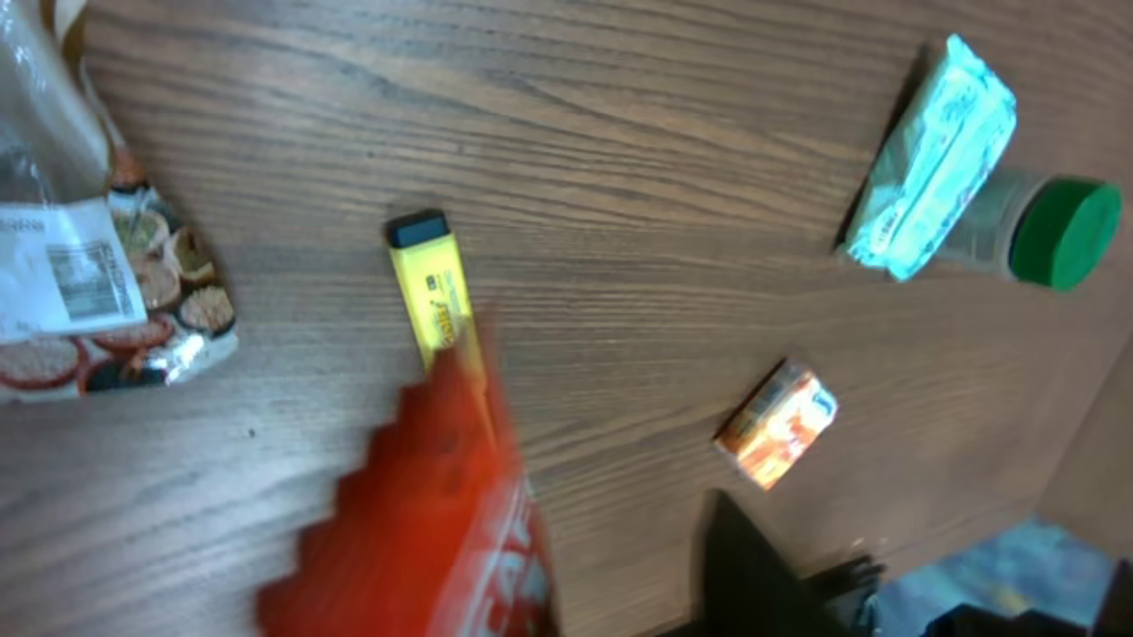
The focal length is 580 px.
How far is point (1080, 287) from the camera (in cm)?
57.7
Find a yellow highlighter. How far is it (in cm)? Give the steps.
Pixel: (418, 236)
Edge pixels: (414, 215), (451, 344)
Size in pixels = sqrt((451 - 414)**2 + (344 - 215)**2) = 134 px
Physical size ~ 5.5 cm
Depth = focal length * physical size / size in pixels = 580 * 5.5 / 134 = 23.8 cm
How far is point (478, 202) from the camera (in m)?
0.238
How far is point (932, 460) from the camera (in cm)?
56.1
